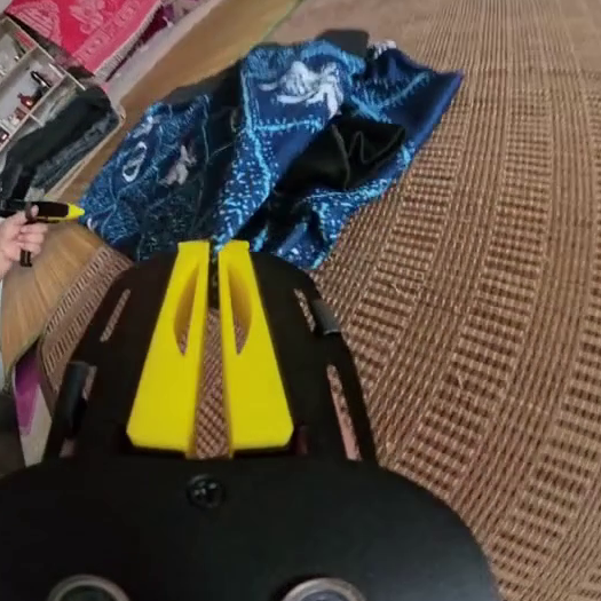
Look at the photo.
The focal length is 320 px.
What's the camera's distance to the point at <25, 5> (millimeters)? 1156mm
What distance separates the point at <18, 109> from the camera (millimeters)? 1676mm
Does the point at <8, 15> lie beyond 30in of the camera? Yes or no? yes
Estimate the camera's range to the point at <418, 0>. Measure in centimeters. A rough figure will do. 33cm
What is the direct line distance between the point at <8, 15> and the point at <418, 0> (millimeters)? 3215mm
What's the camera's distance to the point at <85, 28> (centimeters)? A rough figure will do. 155cm
